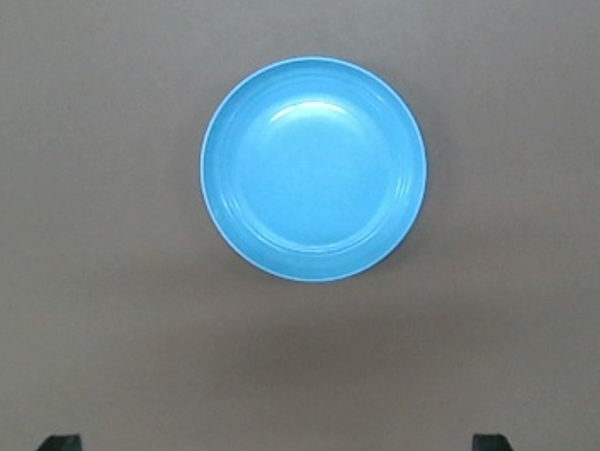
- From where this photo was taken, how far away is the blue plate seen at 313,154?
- Looks like 58.8 cm.
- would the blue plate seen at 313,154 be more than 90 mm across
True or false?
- true
